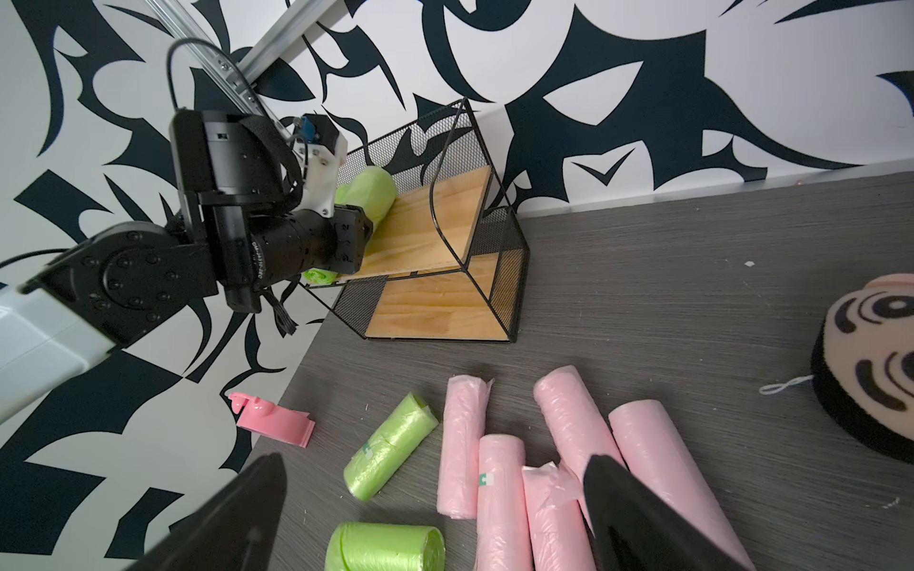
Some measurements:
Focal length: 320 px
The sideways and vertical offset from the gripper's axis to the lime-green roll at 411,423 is 40mm to the left and 241mm down.
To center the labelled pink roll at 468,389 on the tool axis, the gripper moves 32mm to the right and 190mm down.
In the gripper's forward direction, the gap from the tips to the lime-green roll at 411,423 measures 233mm.
